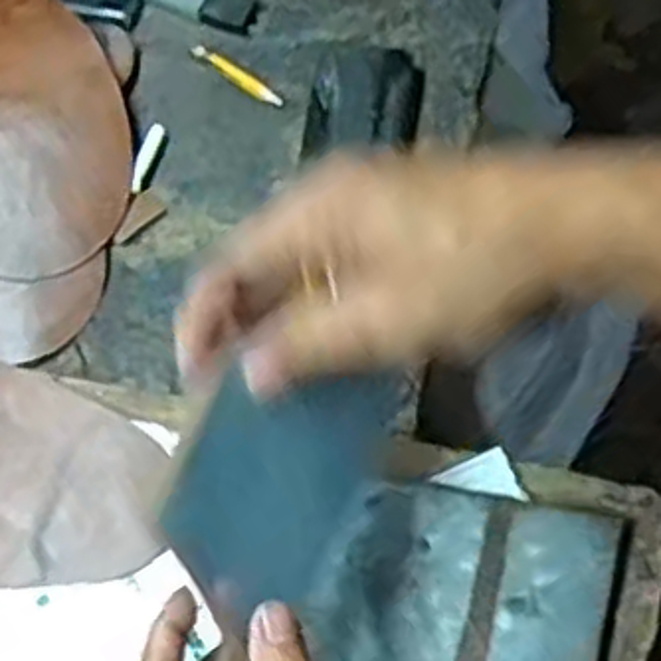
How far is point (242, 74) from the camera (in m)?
0.617
